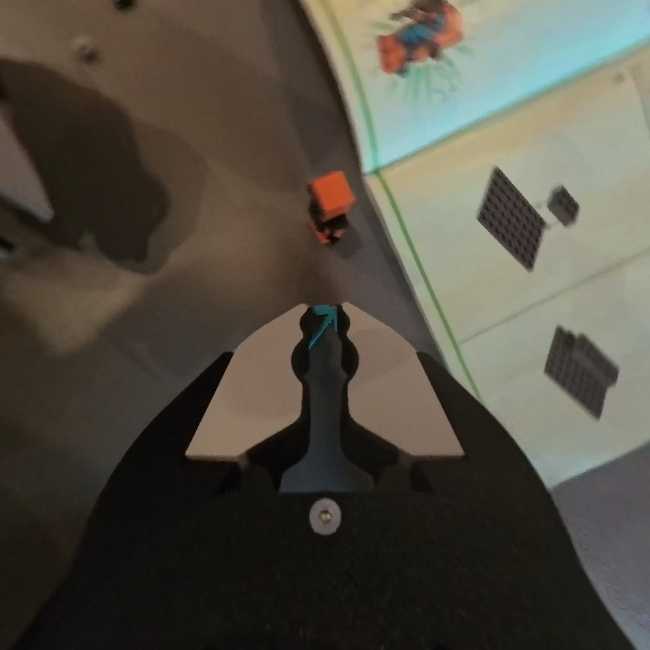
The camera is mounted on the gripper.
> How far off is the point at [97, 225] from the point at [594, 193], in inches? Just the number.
10.3
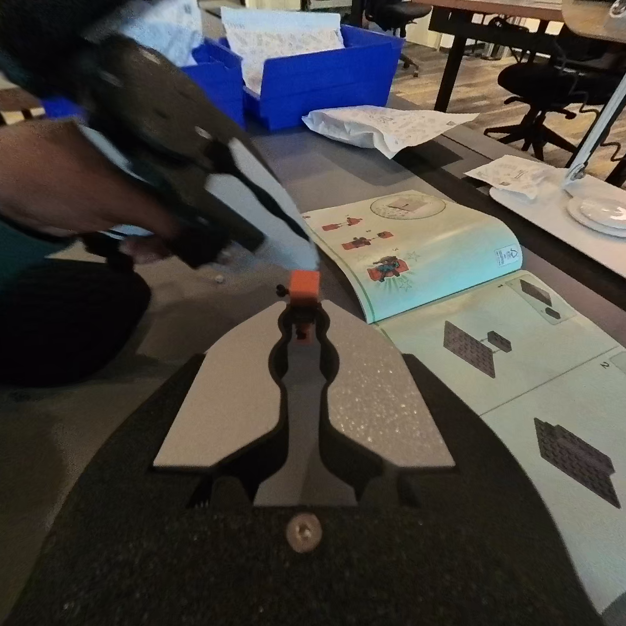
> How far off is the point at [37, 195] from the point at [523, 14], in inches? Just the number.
78.6
